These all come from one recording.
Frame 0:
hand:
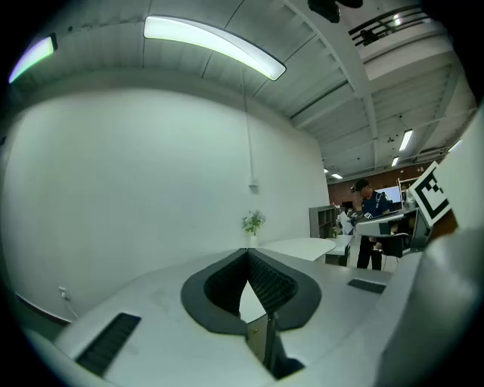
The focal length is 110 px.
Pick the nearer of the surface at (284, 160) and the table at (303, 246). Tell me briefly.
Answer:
The table at (303, 246) is closer to the camera.
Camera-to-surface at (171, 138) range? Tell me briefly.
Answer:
Close to 0.731 metres.
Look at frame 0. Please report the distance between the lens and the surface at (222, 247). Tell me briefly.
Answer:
That's 0.812 metres.
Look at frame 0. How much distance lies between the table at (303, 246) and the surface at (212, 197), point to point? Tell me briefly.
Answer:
About 0.797 metres.
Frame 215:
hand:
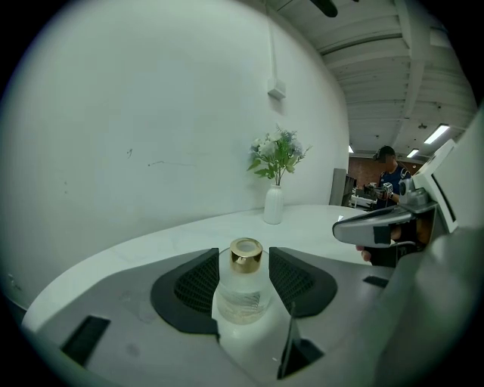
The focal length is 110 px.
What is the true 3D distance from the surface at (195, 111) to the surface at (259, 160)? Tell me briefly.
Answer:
About 0.259 metres apart.
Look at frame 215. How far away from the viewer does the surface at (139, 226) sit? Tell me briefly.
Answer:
It's 0.259 metres away.
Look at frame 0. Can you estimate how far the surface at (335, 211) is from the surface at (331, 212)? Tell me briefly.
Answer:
They're about 0.218 metres apart.
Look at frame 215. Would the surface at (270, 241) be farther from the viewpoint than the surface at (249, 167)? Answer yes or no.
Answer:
no
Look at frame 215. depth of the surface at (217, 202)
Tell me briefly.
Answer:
It's about 0.386 metres away.
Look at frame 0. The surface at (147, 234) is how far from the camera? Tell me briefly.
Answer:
The camera is 0.569 metres from the surface at (147, 234).
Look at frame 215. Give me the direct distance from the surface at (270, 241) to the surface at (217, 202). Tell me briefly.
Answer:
0.217 metres
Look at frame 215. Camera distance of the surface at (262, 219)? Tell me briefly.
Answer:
I'd estimate 0.390 metres.
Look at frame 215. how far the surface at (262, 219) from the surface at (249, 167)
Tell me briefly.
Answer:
0.184 metres
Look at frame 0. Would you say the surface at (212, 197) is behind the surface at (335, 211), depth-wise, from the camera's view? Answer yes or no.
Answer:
no
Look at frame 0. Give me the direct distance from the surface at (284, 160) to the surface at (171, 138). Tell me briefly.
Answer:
Straight line: 1.248 metres.
